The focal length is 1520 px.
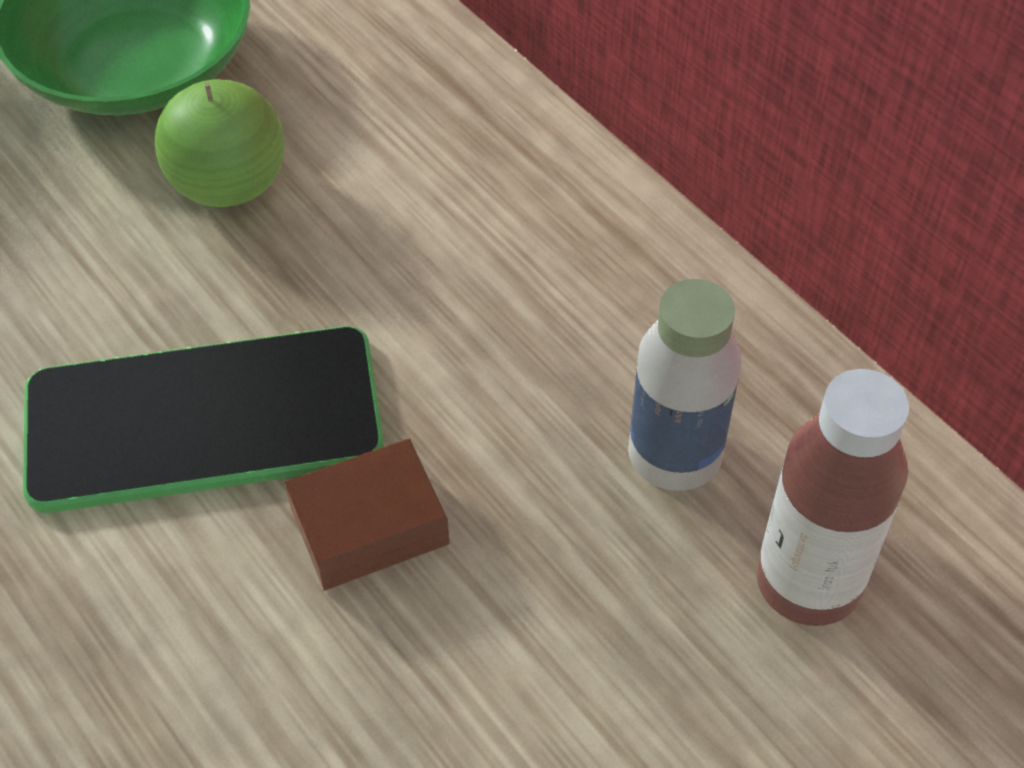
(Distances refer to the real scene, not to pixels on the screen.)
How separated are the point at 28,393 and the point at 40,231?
108mm

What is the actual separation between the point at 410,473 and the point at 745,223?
50.8 centimetres

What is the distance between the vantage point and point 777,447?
0.692 m

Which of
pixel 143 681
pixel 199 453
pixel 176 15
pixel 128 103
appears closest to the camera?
pixel 143 681

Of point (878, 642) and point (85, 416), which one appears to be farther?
point (85, 416)

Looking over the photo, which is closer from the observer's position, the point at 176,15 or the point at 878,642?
the point at 878,642

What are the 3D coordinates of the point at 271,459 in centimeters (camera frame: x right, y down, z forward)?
(-10.8, 3.4, 67.9)

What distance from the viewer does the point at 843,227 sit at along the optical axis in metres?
0.998

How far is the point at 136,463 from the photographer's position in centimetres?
67.8

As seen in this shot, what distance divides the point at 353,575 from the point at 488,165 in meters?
0.251

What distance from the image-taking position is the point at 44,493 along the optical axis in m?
0.669

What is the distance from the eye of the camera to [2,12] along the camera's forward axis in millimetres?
815

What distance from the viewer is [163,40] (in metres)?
0.847

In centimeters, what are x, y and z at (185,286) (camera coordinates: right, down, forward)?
(-16.1, -4.8, 74.8)

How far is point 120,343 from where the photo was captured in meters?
0.728

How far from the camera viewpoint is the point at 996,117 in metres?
0.832

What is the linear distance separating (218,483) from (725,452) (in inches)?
8.99

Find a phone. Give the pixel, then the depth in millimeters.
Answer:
(197, 418), 692 millimeters
